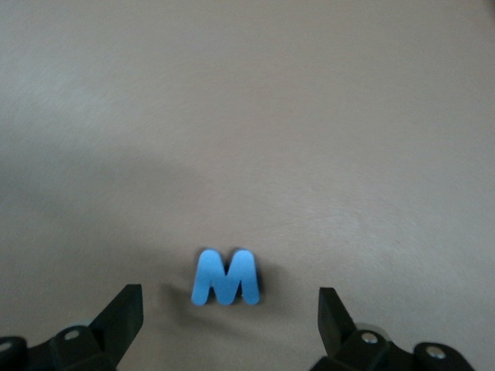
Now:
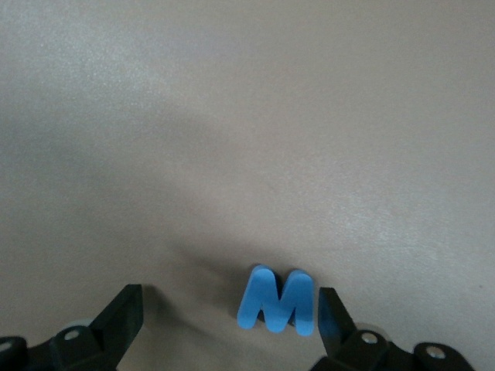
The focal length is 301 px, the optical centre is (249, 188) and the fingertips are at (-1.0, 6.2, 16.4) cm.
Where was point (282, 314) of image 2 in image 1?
[230, 288]
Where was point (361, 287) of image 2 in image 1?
[298, 257]
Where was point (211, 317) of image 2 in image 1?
[170, 300]
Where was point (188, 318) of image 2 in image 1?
[150, 304]
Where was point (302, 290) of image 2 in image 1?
[245, 265]
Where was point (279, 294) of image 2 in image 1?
[226, 271]
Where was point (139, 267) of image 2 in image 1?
[101, 264]
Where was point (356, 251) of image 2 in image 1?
[288, 226]
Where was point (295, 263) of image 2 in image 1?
[237, 242]
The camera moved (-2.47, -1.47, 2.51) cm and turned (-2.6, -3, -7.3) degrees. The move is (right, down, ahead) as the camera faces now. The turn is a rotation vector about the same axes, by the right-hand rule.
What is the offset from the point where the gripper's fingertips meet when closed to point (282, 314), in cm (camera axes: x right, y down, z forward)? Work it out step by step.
Match in image 1: (230, 288)
Lens distortion: small
With the camera's turn undone = (230, 288) rotated by (2.6, 3, 7.3) degrees = (234, 271)
Parallax in x = 234 − 282 = -48 px
Pixels from centre = 234 − 249 = -15 px
Depth = (focal length × move right − pixels from centre × move ahead) / parallax = (301 × (-2.47) − (-15) × 2.51) / (-48) = (-743.47 − (-37.65)) / (-48) = -705.82 / (-48) = 14.7 cm
Right of the camera = (x − centre x) × depth / focal length = (282 − 249) × 14.7 / 301 = 1.6 cm
Down from the camera = (y − centre y) × depth / focal length = (314 − 188) × 14.7 / 301 = 6.2 cm
Offset = (right, down, depth) − fingertips = (1.6, 6.2, 14.7) − (-1.0, 6.2, 16.4) = (2.6, 0.0, -1.7) cm
Would closing now pinch that exact spot? maybe
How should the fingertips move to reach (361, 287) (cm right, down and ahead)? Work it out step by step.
Match in image 1: (298, 257)
Lens distortion: small
With the camera's turn undone = (298, 257) rotated by (2.6, 3, 7.3) degrees = (305, 250)
Parallax in x = 305 − 361 = -56 px
Pixels from centre = 305 − 249 = 56 px
Depth = (focal length × move right − pixels from centre × move ahead) / parallax = (301 × (-2.47) − 56 × 2.51) / (-56) = (-743.47 − 140.56) / (-56) = -884.03 / (-56) = 15.8 cm
Right of the camera = (x − centre x) × depth / focal length = (361 − 249) × 15.8 / 301 = 5.9 cm
Down from the camera = (y − centre y) × depth / focal length = (287 − 188) × 15.8 / 301 = 5.2 cm
Offset = (right, down, depth) − fingertips = (5.9, 5.2, 15.8) − (-1.0, 6.2, 16.4) = (6.9, -1.0, -0.6) cm
Would closing now pinch that exact spot? no
